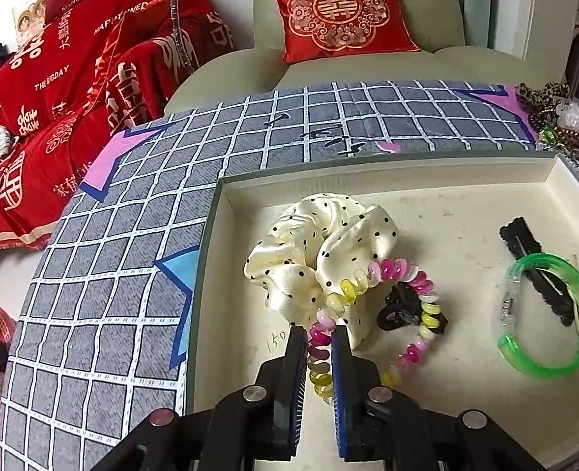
Q1. Pick the farther one: the point at (492, 119) or the point at (566, 366).
A1. The point at (492, 119).

Q2. Give me the range from the camera to the point at (370, 381).
A2. 3.2 in.

Q3. From the camera's point of view, is the point at (86, 325) or the point at (420, 415) farther away?
A3. The point at (86, 325).

Q4. Is the distance from the camera to the point at (130, 66) greater than the distance to the point at (169, 324)? Reply YES or NO.
A4. YES.

Q5. Taking depth into account, what's the distance between the point at (86, 325) and the point at (169, 324)?
A5. 3.3 in.

